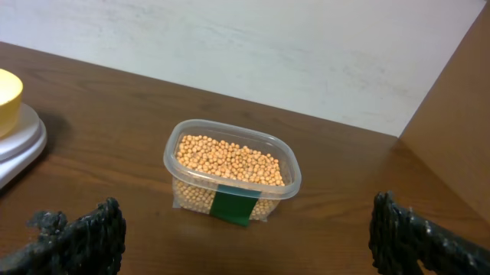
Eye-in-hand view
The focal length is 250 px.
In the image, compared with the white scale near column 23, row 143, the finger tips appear lower.
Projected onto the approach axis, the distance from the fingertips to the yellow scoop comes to 20.2 cm.
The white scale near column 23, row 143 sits 28.6 cm from the gripper's fingertips.
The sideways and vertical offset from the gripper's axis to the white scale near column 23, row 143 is 23.3 cm left and 4.4 cm down.
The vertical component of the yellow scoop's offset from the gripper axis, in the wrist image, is 1.0 cm up.
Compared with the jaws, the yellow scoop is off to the left.
